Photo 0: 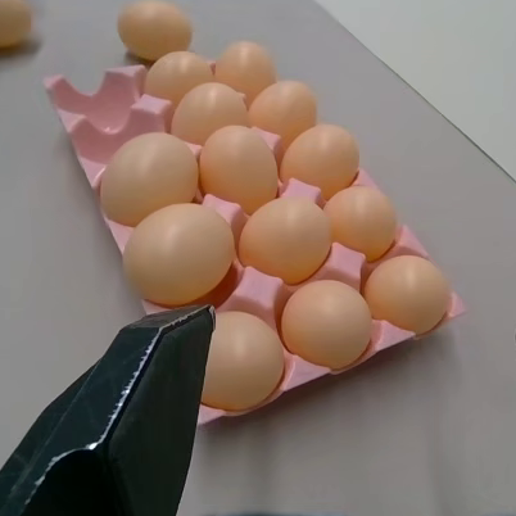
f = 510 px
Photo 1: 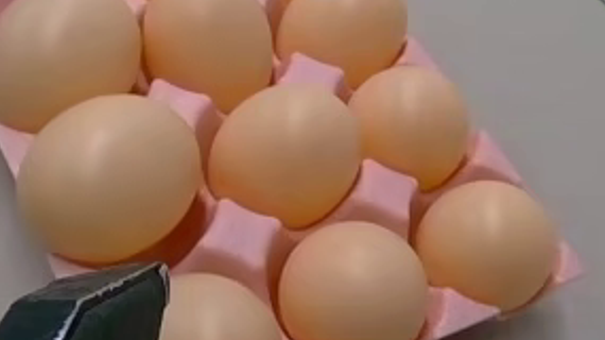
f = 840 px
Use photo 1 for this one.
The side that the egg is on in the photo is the left.
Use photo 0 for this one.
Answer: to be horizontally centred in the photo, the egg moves right.
